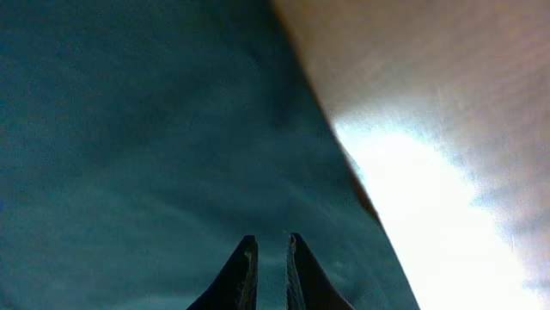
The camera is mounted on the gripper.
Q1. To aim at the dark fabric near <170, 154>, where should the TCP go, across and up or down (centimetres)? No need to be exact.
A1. 5 centimeters to the left, 1 centimeter up

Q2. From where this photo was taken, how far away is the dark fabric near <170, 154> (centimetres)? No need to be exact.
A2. 14 centimeters

